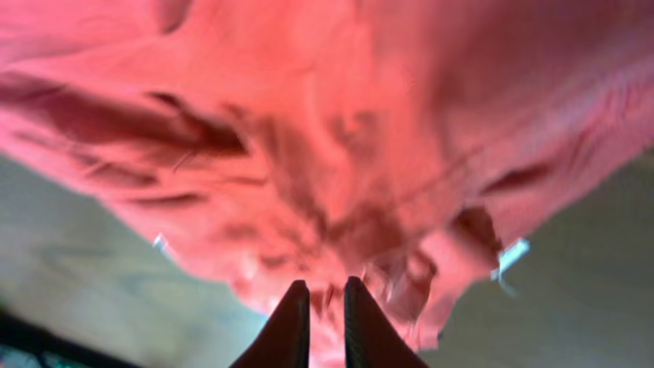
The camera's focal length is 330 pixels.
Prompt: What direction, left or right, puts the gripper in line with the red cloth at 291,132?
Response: Left, that's it.

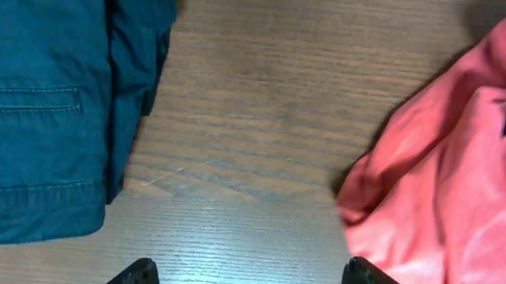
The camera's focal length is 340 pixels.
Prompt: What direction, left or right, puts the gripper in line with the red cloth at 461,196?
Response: Right, that's it.

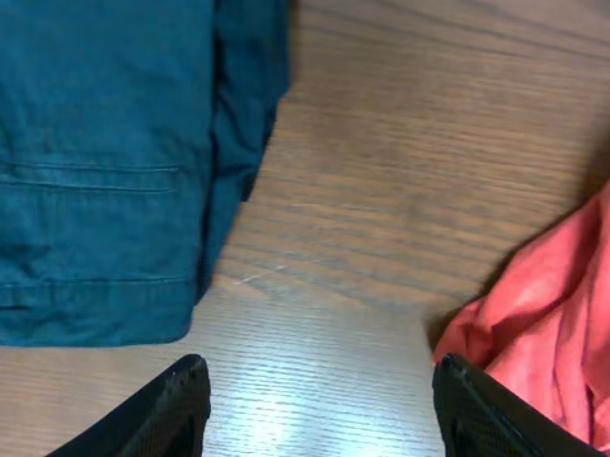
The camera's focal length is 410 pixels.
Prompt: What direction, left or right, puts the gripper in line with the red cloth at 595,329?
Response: Right, that's it.

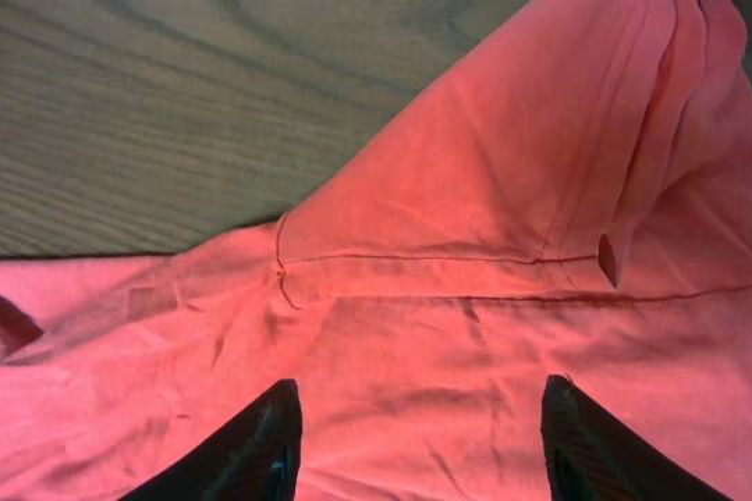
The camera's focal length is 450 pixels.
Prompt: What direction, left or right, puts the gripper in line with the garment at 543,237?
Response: Right, that's it.

